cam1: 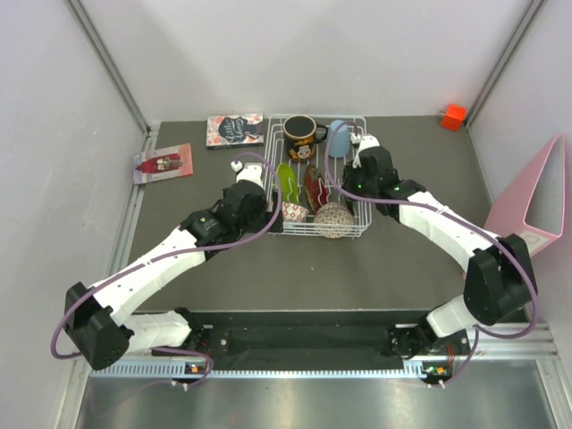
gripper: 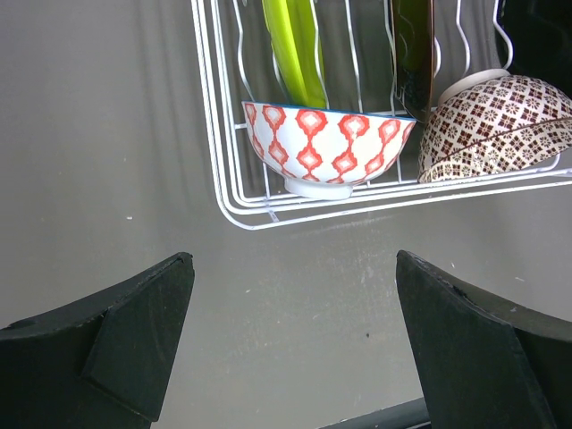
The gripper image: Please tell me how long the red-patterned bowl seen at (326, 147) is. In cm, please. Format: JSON {"result_cm": 9.6}
